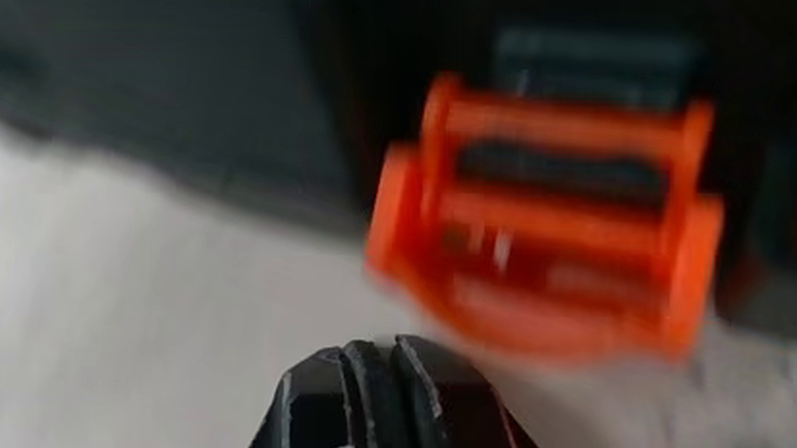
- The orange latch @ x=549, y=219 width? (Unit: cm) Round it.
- About 3 centimetres
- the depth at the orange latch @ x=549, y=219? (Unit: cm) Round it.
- About 7 centimetres
